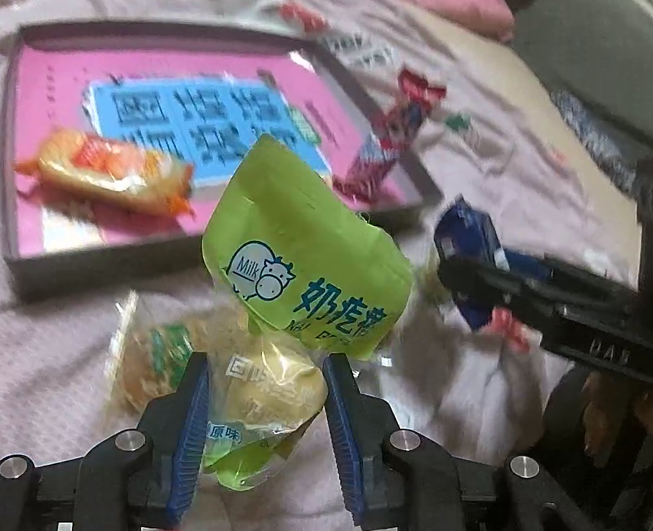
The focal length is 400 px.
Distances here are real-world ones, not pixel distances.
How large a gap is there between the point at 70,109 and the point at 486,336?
340mm

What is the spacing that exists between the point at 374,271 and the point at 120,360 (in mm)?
114

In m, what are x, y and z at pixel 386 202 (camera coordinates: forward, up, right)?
(0.316, 0.050, 0.049)

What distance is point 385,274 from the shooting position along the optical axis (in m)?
0.117

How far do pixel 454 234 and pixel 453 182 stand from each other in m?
0.204

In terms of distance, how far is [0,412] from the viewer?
115 mm

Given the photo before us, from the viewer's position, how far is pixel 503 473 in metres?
0.070

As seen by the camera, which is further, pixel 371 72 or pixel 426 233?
pixel 371 72

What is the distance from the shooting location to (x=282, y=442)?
0.109 metres

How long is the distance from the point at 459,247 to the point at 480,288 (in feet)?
0.082

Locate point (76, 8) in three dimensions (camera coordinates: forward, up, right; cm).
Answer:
(27.3, 25.4, -23.3)

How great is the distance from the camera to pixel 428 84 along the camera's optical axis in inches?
10.38

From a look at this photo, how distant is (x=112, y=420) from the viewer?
0.145 meters

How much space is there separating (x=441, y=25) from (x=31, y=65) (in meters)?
1.021

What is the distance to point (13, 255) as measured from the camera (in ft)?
0.457

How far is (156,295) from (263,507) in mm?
117

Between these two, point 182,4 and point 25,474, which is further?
point 182,4

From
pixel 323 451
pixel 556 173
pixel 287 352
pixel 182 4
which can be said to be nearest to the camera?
pixel 287 352

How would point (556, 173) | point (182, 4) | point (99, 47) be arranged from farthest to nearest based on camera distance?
point (556, 173) > point (182, 4) > point (99, 47)

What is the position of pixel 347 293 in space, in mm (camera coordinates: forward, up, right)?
(114, -8, 6)

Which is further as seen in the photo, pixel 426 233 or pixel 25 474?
pixel 426 233

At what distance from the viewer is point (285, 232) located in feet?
0.345

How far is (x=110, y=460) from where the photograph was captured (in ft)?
0.208
